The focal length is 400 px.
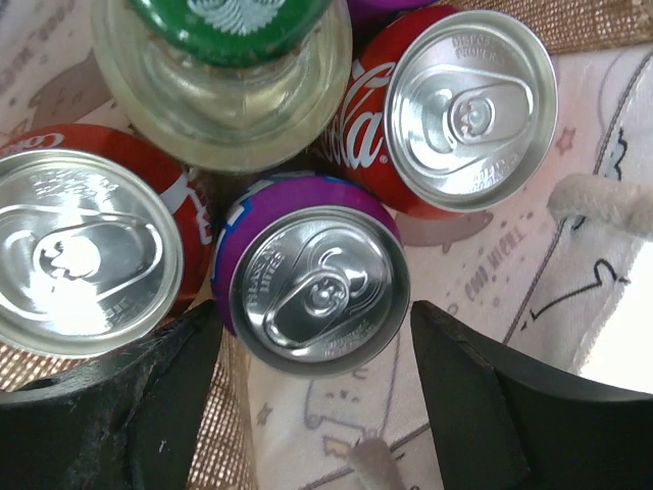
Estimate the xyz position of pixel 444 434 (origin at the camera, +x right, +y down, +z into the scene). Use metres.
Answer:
(0.031, 0.049, 0.104)

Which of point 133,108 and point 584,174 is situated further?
point 584,174

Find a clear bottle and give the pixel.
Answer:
[223,82]

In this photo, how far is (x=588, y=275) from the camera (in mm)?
102

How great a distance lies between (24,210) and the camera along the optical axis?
0.306 feet

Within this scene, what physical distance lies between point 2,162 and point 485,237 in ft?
0.461

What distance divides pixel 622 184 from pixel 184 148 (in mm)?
110

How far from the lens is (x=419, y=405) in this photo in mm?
129

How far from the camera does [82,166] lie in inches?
3.69

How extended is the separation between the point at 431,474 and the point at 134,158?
118mm

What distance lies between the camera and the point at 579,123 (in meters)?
0.125

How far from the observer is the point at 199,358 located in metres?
0.116

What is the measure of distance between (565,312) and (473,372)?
0.127ft

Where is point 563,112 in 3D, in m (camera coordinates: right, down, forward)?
(0.080, -0.045, 0.133)

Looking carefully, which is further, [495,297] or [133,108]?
[495,297]

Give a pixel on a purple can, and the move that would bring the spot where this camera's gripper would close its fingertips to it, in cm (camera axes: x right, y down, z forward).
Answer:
(317,282), offset (0.1, -1.0, -3.3)

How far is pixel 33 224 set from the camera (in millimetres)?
94

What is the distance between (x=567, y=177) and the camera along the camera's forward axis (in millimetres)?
118

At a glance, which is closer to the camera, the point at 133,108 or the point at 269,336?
the point at 133,108
